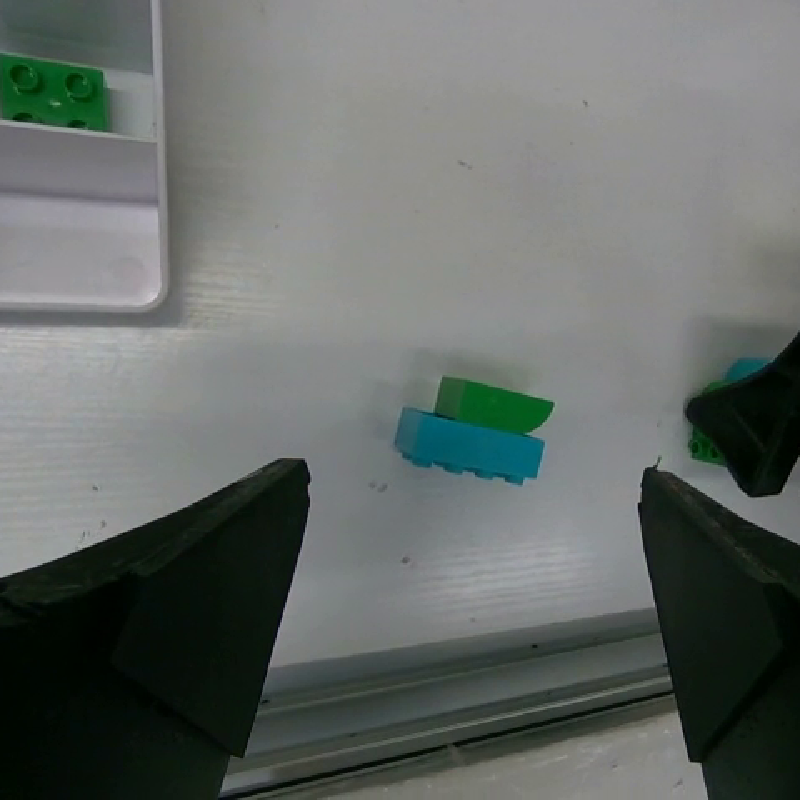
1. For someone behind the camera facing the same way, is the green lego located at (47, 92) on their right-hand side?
no
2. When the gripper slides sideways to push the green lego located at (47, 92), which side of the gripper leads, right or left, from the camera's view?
left
